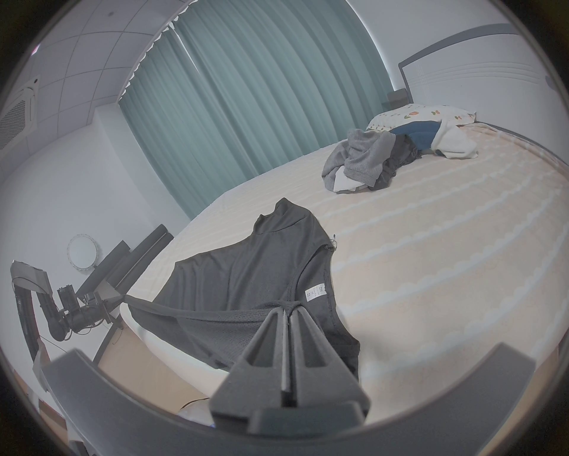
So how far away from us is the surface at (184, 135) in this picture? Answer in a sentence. The surface at (184, 135) sits about 159.8 centimeters away.
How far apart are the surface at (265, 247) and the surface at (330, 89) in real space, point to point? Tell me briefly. Looks like 158.2 centimeters.
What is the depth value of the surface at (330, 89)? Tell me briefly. Depth: 108.9 centimeters.
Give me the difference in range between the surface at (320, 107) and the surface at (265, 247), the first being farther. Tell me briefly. 84.0 centimeters.
